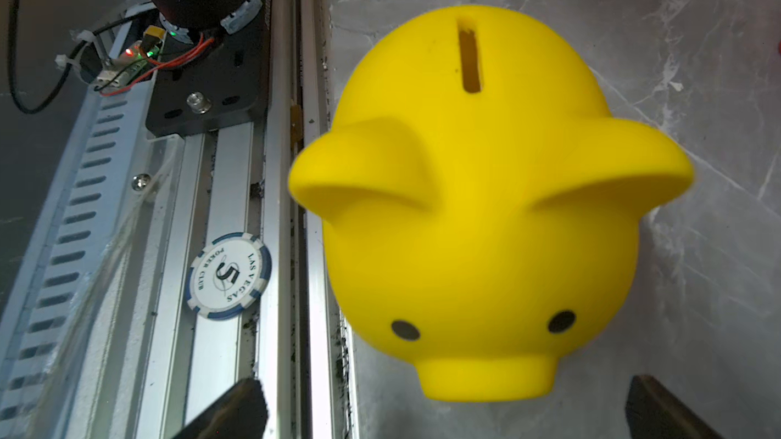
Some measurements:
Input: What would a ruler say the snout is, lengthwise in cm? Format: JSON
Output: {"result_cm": 3.4}
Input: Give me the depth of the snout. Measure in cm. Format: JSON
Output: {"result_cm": 9.0}
